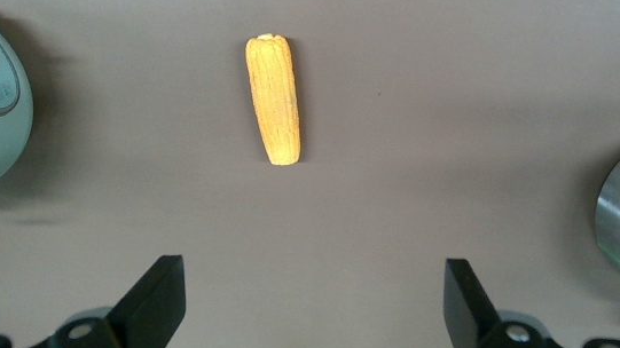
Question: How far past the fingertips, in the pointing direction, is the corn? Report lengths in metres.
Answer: about 0.341 m

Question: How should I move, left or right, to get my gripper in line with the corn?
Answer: left

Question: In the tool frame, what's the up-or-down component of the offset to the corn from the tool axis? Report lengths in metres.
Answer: up by 0.031 m

